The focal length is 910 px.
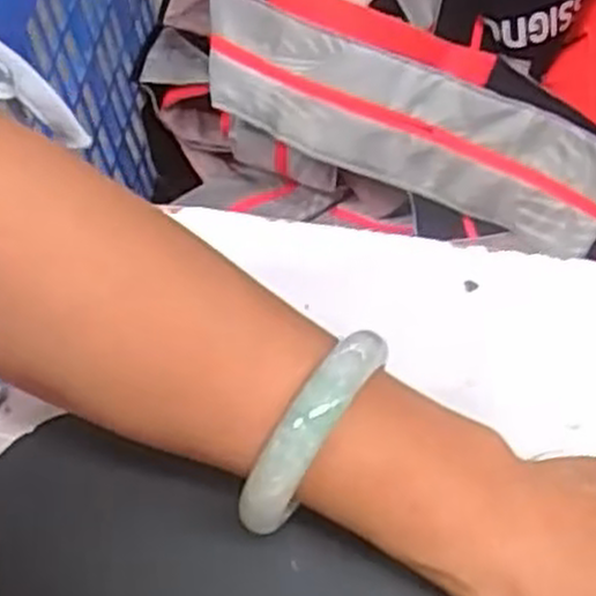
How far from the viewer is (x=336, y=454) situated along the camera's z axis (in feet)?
0.930

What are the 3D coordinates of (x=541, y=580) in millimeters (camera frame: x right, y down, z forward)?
(77, 89, 290)

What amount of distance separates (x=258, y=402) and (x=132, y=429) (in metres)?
0.040

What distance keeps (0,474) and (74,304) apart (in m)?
0.126

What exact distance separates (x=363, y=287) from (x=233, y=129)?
633mm

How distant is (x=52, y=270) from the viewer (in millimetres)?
257

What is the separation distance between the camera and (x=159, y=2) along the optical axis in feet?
3.498

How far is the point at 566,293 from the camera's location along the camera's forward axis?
0.390 m

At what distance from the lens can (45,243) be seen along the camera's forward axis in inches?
10.06

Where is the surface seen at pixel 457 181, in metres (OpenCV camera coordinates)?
(0.161, -0.117, 0.903)

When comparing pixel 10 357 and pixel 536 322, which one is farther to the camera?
pixel 536 322

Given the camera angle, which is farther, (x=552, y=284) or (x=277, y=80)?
(x=277, y=80)

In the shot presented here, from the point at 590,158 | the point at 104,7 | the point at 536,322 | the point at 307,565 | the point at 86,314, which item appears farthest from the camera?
the point at 104,7

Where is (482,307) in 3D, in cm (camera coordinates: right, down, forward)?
(8.0, 0.4, 39.1)

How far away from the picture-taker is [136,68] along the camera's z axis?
1.084m

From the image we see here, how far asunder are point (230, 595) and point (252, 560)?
0.045 feet

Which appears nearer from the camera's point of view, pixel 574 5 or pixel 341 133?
pixel 341 133

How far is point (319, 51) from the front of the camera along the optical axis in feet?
2.793

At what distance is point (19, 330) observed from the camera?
266 millimetres

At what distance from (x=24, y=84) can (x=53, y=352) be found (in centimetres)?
8.2

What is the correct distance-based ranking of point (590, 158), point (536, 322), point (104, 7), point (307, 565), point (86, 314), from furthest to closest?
1. point (104, 7)
2. point (590, 158)
3. point (536, 322)
4. point (307, 565)
5. point (86, 314)

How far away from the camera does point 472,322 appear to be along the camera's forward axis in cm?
38.6

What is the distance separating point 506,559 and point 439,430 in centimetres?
4.5
